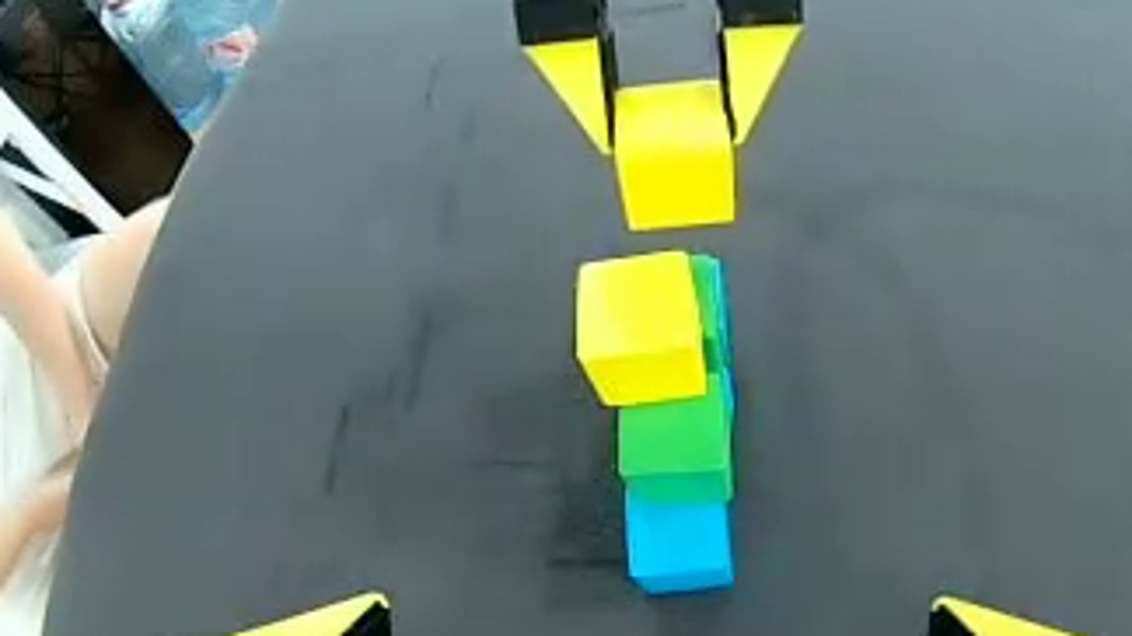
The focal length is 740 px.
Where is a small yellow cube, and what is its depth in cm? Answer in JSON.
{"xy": [672, 131], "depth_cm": 19.2}
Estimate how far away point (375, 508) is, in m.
0.272
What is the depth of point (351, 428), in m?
0.292
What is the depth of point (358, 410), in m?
0.296
